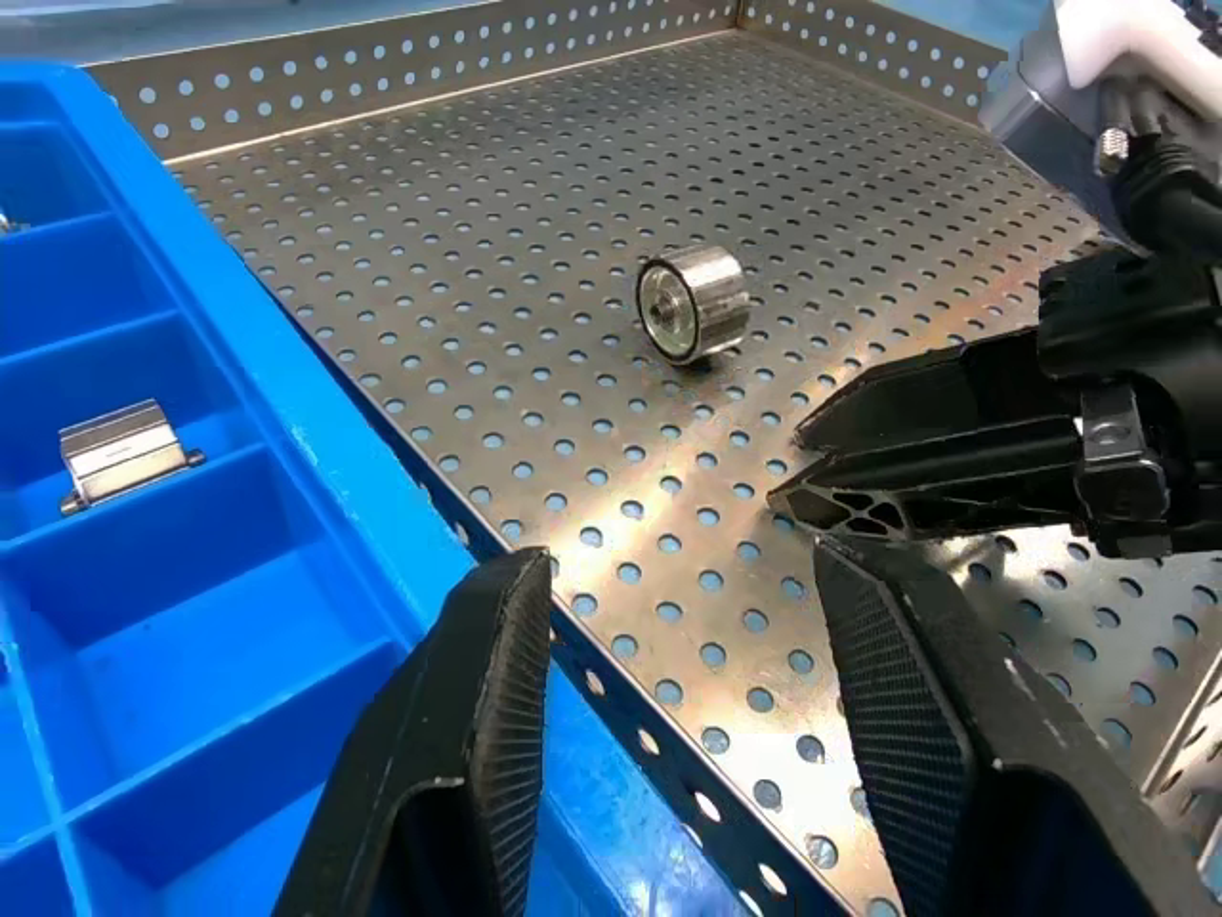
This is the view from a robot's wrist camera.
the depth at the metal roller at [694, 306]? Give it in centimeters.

26.6

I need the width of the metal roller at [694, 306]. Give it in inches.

1.6

